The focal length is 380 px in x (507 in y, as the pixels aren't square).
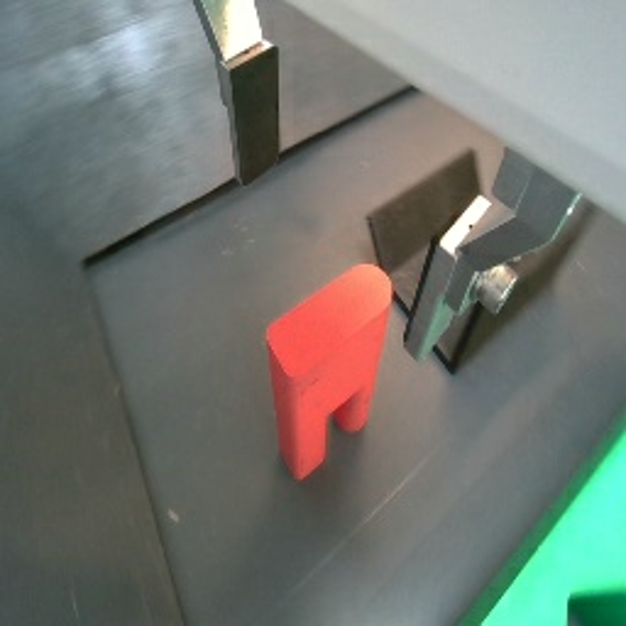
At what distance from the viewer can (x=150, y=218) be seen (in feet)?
1.101

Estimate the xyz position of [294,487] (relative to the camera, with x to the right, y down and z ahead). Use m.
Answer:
(-0.007, 0.082, 0.243)

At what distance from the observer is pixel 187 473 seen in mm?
247

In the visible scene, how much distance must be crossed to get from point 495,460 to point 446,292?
0.177 m

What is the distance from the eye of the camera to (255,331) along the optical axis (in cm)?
29.6

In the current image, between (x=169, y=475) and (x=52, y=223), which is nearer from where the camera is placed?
(x=169, y=475)

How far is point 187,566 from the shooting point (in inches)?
8.76

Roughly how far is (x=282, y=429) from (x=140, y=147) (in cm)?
23.1

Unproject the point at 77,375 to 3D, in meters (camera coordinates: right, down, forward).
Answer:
(-0.148, 0.029, 0.247)

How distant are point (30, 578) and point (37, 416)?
0.069 m

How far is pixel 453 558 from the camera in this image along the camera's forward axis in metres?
0.223

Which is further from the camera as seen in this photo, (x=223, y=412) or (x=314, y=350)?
(x=223, y=412)

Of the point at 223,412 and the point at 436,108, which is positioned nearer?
the point at 223,412

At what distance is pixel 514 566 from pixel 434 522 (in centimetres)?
4.8

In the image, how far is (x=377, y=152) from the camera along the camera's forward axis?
39.2cm

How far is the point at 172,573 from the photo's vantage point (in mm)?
221

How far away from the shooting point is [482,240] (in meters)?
0.100

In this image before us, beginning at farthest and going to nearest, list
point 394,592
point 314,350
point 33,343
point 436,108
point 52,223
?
point 436,108 > point 52,223 > point 33,343 > point 394,592 > point 314,350

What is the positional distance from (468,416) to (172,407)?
0.206 meters

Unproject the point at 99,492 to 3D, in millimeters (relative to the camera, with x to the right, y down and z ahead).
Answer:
(-115, 74, 211)

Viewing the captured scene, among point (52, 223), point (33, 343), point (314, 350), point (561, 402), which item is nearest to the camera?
point (314, 350)

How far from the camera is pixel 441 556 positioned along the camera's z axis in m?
0.224

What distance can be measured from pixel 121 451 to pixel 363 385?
0.499 ft
